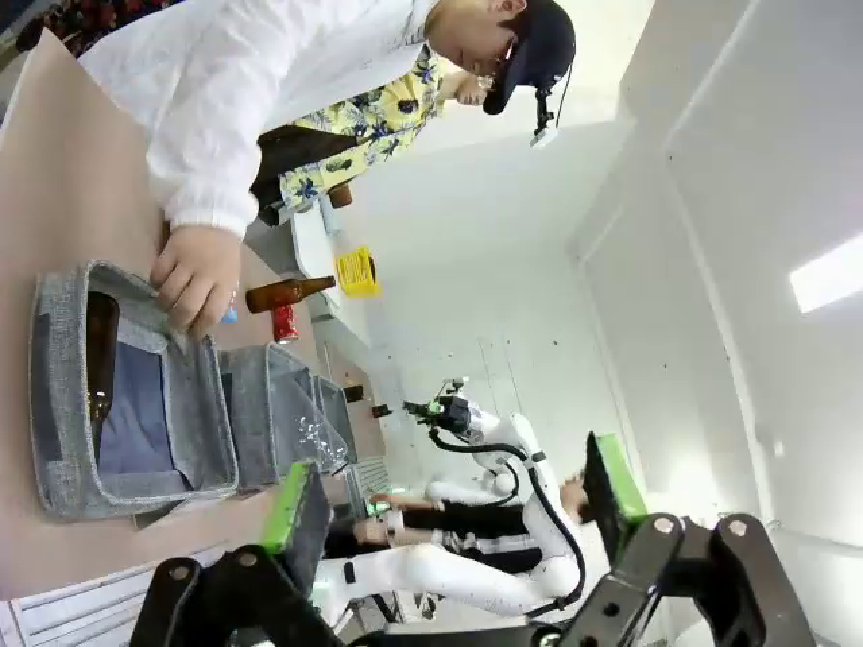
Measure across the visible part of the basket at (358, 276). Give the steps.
Real size ≈ 26.5 cm
Edges: (351, 252), (362, 295)
Size in pixels = √((362 − 351)² + (295 − 252)²) = 44 px
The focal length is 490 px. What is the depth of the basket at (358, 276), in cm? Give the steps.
Distance = focal length × real size ÷ size in pixels = 490 × 26.5 ÷ 44 = 295.1 cm
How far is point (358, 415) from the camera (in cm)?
250.9
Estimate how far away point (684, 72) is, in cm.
189.1
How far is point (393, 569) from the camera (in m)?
1.090
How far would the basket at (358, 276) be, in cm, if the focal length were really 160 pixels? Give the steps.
Distance = focal length × real size ÷ size in pixels = 160 × 26.5 ÷ 44 = 96.4 cm
